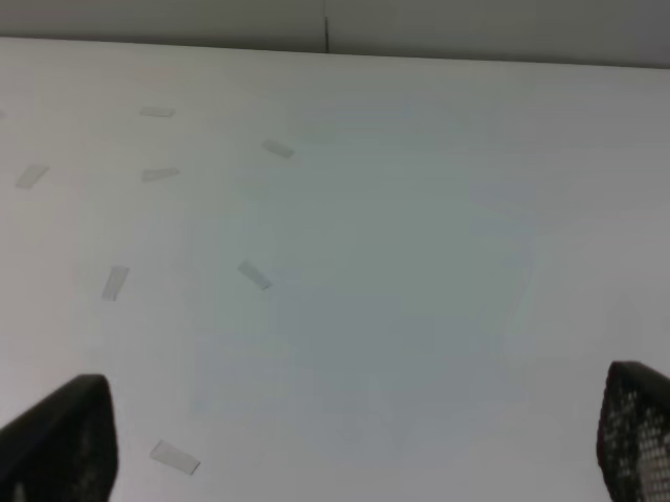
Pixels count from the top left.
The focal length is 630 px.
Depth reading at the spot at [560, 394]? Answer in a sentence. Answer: The depth of the spot at [560, 394] is 0.398 metres.
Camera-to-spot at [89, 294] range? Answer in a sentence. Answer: Along the camera's viewing axis, the spot at [89, 294] is 0.453 metres out.
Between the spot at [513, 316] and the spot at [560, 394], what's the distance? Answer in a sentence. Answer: The straight-line distance between the spot at [513, 316] and the spot at [560, 394] is 0.062 metres.
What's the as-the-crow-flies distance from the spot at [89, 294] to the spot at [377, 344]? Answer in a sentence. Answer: The direct distance between the spot at [89, 294] and the spot at [377, 344] works out to 0.208 metres.
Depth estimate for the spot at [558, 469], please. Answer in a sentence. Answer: The estimated depth of the spot at [558, 469] from the camera is 0.368 metres.
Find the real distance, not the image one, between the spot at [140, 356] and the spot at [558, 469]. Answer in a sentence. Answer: distance from the spot at [140, 356] to the spot at [558, 469] is roughly 0.267 metres
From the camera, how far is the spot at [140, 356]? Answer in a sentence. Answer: The camera's distance to the spot at [140, 356] comes out to 0.416 metres.
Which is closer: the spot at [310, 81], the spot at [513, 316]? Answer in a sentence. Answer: Comparing the spot at [310, 81] with the spot at [513, 316], the nearer to the camera is the spot at [513, 316].
